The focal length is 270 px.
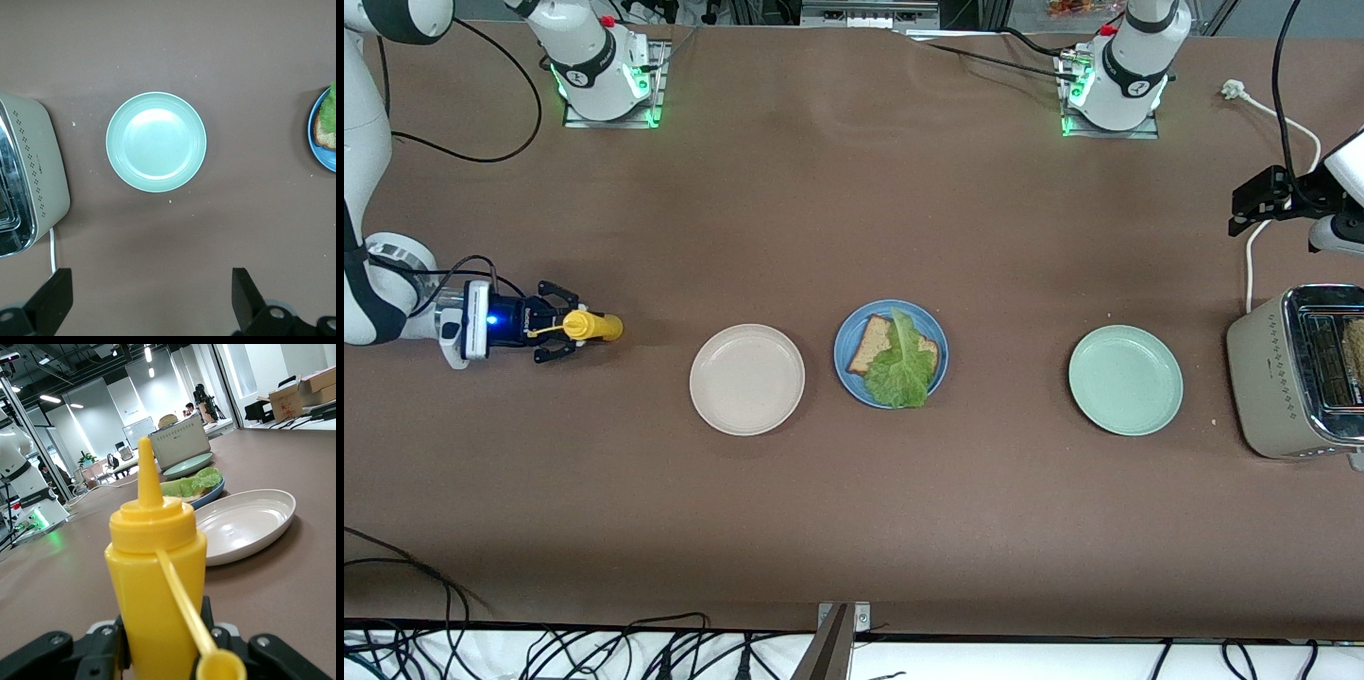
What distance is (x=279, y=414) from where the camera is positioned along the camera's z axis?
49.72 inches

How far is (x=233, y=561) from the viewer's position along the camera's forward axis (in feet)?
1.092

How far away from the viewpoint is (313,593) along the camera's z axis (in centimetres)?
23.0

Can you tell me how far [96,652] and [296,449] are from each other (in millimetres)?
734

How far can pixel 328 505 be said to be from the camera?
358 mm

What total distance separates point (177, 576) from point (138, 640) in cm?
3.7

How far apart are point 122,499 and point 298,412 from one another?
902mm

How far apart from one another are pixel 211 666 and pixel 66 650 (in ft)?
0.206

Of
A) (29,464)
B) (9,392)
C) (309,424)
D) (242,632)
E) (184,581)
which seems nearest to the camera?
(184,581)

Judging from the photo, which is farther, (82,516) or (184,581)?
(82,516)

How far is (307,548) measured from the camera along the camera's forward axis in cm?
29.3

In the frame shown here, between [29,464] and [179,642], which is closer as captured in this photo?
[179,642]

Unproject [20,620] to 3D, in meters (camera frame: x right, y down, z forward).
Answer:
(-0.230, 0.171, 0.438)

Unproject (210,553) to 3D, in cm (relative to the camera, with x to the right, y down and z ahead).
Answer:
(5.8, 5.6, 36.4)

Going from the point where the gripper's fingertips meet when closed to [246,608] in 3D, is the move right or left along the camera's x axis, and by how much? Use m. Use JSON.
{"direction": "right", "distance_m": 0.073}

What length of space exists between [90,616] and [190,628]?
31.0 cm

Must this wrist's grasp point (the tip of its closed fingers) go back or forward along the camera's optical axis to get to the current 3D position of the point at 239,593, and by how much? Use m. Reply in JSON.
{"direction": "forward", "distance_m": 0.111}

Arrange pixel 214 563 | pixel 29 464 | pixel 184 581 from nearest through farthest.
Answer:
pixel 184 581 → pixel 214 563 → pixel 29 464

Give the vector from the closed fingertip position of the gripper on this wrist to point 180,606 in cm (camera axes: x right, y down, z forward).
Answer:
(0.3, -2.9, -7.4)

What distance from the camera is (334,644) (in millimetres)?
181

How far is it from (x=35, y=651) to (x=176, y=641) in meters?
0.054

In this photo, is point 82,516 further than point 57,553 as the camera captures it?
Yes

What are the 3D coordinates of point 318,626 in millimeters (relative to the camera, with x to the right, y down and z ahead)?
(116, 88, 199)

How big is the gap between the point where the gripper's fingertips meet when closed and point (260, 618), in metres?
0.111

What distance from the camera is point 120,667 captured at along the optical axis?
0.374 ft

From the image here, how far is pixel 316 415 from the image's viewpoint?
1.021 m

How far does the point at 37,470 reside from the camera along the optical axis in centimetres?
109.2
